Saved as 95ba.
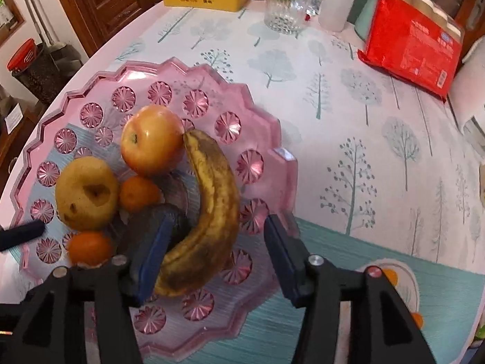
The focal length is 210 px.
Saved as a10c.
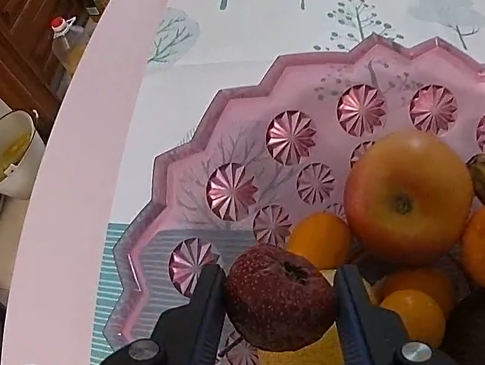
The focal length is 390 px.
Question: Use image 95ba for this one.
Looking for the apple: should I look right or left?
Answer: left

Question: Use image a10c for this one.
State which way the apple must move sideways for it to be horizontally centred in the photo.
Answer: left

